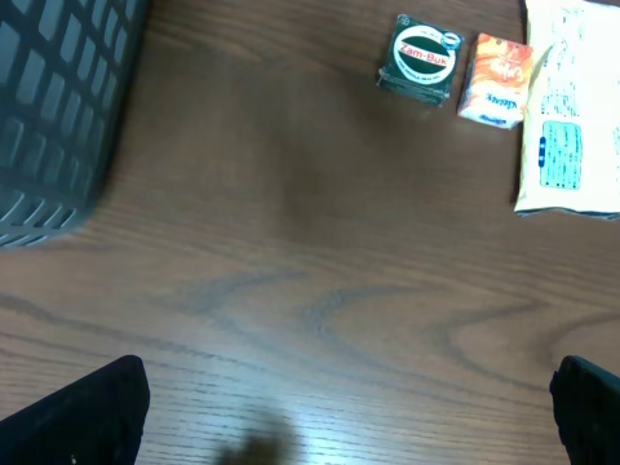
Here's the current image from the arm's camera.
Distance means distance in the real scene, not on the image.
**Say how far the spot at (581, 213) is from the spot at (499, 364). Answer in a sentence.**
Measured point to point, the spot at (581, 213) and the spot at (499, 364) are 153 mm apart.

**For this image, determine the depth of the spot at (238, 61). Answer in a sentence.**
The range from the camera to the spot at (238, 61) is 376 mm.

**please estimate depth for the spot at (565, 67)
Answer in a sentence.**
The camera sees the spot at (565, 67) at a depth of 351 mm.

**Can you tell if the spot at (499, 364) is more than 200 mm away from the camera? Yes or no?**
Yes.

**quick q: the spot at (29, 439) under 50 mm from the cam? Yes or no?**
No.

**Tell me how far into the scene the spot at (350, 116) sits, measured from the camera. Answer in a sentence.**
In this image, the depth of the spot at (350, 116) is roughly 372 mm.

